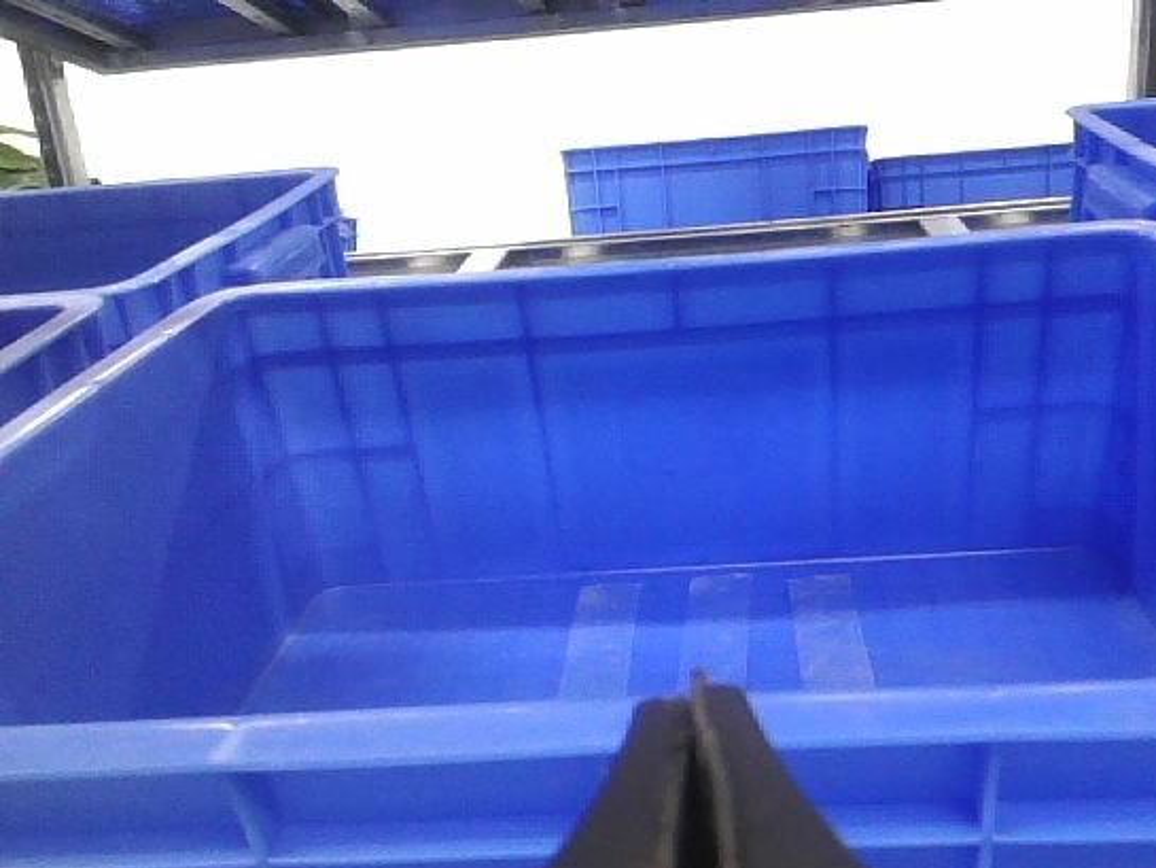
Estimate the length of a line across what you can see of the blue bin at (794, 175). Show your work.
True span ≈ 42.9 cm
Edges: (568, 193), (866, 168)
Apparent span = √((866 − 568)² + (193 − 168)²) = 299 px
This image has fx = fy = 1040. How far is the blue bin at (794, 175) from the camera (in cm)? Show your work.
Distance from the camera = focal length × true span ÷ apparent span = 1040 × 42.9 ÷ 299 = 149.2 cm
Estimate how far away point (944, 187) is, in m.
1.84
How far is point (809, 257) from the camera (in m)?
0.46
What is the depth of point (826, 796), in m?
0.19
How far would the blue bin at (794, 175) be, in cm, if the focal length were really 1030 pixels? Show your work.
Distance from the camera = focal length × true span ÷ apparent span = 1030 × 42.9 ÷ 299 = 147.8 cm
